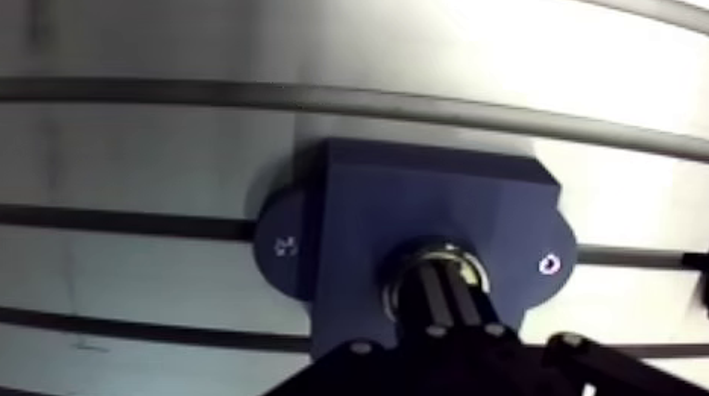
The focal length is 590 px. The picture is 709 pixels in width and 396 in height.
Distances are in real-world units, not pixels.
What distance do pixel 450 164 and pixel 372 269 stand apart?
4.2cm

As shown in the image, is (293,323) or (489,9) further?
(293,323)

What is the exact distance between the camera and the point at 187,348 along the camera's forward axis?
227mm

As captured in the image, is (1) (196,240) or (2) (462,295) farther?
(1) (196,240)

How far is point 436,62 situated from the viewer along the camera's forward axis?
0.605ft

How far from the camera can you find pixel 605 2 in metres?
0.184

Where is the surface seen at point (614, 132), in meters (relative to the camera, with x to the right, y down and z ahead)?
(0.098, -0.026, 0.204)

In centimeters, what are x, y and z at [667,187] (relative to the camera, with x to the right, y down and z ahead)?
(12.5, -0.6, 20.8)

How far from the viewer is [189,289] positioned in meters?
0.215

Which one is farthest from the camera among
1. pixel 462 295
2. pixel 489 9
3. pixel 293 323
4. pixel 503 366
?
pixel 293 323

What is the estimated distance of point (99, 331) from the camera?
224 mm

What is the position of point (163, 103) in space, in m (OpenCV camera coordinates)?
(-0.063, -0.032, 0.185)

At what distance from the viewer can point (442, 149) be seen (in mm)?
195

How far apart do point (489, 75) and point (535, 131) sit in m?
0.030

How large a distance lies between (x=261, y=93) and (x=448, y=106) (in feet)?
0.207

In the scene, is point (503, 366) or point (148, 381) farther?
point (148, 381)

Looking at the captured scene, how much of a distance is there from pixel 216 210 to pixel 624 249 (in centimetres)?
16.6

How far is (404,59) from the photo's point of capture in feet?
0.602

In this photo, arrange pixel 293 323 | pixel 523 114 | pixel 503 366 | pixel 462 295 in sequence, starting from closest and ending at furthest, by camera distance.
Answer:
pixel 503 366
pixel 462 295
pixel 523 114
pixel 293 323

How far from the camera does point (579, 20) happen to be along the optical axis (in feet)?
0.591

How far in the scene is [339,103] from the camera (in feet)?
0.637

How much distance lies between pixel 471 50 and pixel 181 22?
3.67 inches
